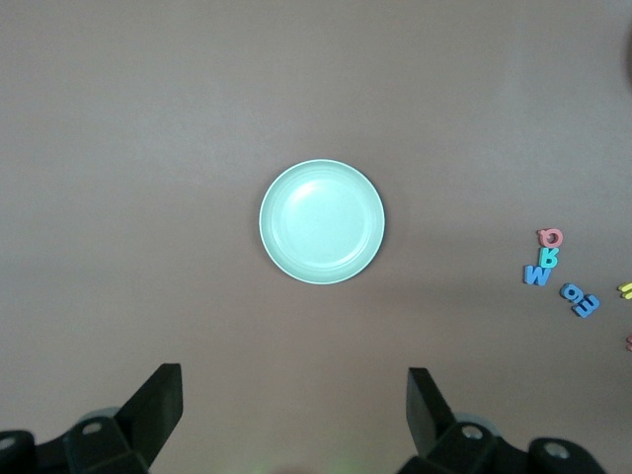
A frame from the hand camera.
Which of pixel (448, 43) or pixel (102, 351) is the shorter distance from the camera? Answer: Pixel (448, 43).
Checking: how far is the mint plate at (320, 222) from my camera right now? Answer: Approx. 630 millimetres.
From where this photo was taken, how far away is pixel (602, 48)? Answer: Approx. 580 millimetres.
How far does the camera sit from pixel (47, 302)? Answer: Approx. 675 millimetres.
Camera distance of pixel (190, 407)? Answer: Approx. 695 millimetres.
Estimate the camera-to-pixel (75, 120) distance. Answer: Approx. 626 millimetres.
